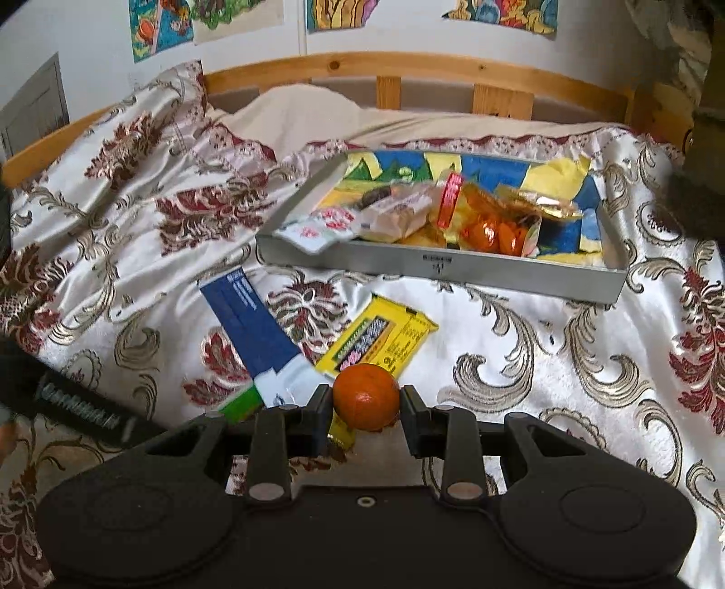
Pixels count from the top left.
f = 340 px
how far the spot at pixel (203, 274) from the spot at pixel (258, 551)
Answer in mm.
Going straight from the spot at pixel (203, 274) to the spot at pixel (258, 551) covers 304 millimeters.

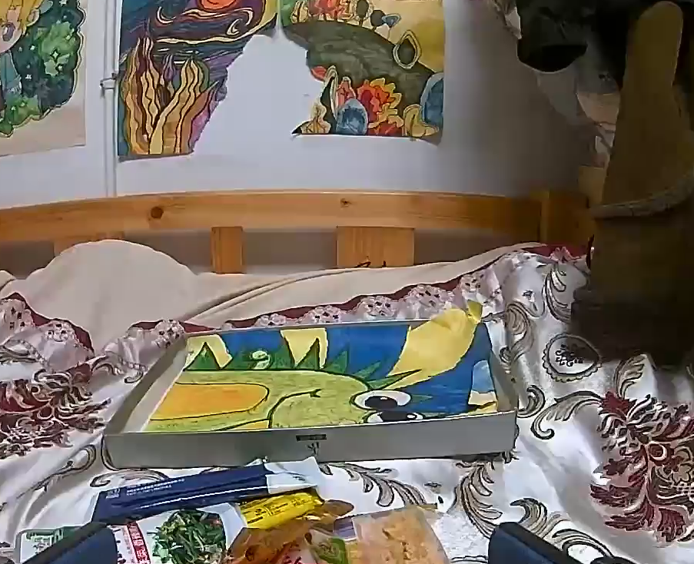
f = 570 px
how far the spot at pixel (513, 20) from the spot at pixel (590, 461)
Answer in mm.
Going straight from the spot at pixel (513, 20) to the spot at pixel (590, 461) covers 588 millimeters.

